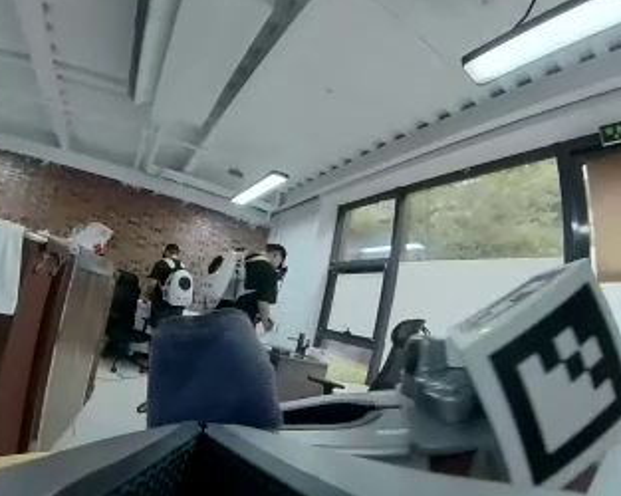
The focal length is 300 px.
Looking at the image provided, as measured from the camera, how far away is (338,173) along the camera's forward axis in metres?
3.732

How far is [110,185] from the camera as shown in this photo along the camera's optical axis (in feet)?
11.529

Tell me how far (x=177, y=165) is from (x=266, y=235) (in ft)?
6.043

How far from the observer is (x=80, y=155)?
3.282 meters

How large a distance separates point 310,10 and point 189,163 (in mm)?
2612

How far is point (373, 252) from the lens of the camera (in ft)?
11.676

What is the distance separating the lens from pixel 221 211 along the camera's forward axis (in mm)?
4477

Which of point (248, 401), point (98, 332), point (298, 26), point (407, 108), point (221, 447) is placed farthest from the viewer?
point (407, 108)

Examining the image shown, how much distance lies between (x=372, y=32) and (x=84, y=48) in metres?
2.299

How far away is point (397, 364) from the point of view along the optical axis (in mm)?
1615

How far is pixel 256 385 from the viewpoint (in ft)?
0.483

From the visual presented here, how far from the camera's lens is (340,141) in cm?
325.4

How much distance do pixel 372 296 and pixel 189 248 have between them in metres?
2.570

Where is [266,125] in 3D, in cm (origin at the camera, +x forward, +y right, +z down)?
(307.5, -39.9, -128.3)

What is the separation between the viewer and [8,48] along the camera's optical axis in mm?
1581

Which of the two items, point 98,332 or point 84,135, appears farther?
point 84,135

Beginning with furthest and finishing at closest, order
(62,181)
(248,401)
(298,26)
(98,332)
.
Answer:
(62,181), (298,26), (98,332), (248,401)

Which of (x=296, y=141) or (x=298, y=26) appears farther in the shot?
(x=296, y=141)

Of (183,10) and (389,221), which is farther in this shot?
(389,221)

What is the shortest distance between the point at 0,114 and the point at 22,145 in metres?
0.550

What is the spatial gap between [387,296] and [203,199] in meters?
2.918

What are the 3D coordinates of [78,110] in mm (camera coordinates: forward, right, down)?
(2623, -2523, -1738)

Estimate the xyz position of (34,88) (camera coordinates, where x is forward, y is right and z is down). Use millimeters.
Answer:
(2141, -2776, -1917)
